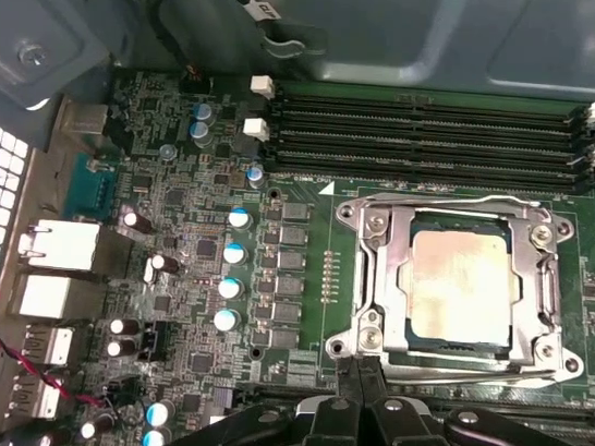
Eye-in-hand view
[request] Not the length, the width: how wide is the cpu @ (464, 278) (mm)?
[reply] ~44 millimetres
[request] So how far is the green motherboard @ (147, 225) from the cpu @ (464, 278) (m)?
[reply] ~0.132 metres
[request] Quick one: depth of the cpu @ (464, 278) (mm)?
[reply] ~172 millimetres
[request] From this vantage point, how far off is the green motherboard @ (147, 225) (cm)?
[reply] ~18.2 centimetres
